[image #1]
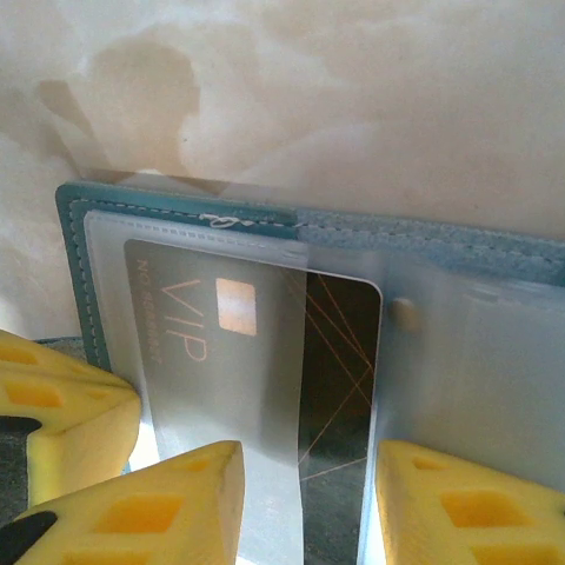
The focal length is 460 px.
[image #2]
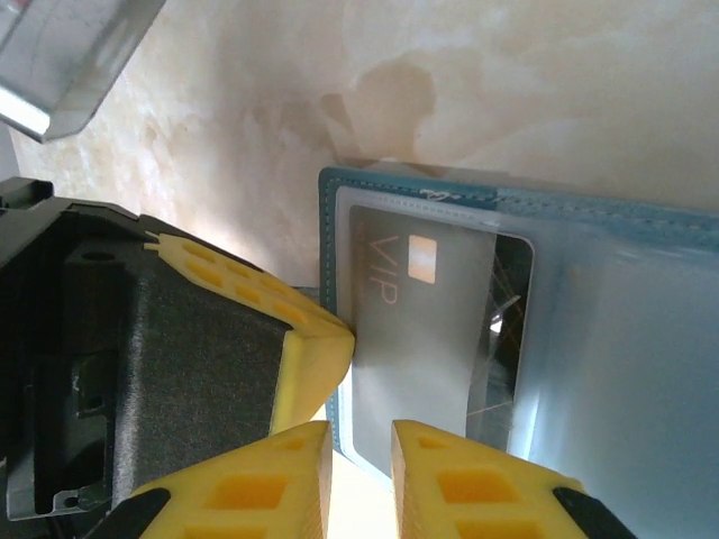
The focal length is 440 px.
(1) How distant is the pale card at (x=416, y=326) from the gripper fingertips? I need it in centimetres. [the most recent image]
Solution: ~3.4 centimeters.
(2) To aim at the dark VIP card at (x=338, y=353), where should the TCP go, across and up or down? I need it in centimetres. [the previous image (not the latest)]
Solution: Right: 0.5 centimeters / up: 2.5 centimeters.
